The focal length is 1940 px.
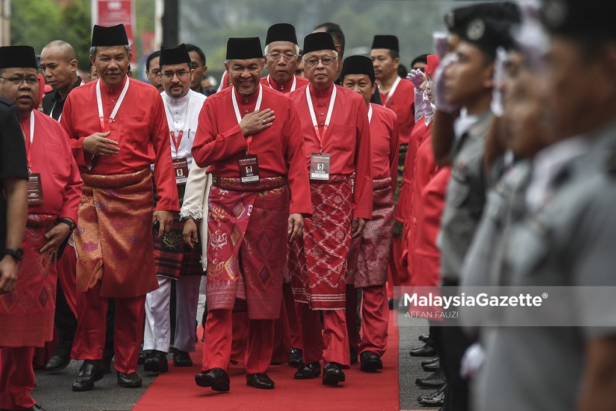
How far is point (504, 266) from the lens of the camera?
4.30 meters

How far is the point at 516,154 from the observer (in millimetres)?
4805

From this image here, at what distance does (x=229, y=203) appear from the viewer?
12005 millimetres

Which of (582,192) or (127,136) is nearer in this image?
(582,192)

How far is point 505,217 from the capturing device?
14.9ft

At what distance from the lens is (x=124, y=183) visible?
40.9 feet

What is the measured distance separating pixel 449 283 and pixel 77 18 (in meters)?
55.6

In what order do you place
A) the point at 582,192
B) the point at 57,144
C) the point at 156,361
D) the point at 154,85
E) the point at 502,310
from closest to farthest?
the point at 582,192
the point at 502,310
the point at 57,144
the point at 156,361
the point at 154,85

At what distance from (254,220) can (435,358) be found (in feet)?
8.76

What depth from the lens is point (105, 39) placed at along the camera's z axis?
12739mm

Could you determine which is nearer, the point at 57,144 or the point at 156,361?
the point at 57,144

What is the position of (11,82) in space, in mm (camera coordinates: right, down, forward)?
(-1678, -694, 10955)

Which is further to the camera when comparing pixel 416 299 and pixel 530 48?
pixel 416 299

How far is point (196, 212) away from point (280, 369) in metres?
1.27

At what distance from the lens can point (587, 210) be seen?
11.6ft

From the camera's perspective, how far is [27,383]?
10502 mm

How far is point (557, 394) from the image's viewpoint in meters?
3.86

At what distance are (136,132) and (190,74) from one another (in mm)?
2202

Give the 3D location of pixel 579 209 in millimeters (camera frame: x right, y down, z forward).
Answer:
(495, 7, 3534)

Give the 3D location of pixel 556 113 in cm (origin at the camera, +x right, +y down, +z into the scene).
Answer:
(47, -18, 369)

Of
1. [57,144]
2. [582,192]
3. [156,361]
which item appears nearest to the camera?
[582,192]

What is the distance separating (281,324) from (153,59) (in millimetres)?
4076

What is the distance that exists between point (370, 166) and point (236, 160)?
131cm
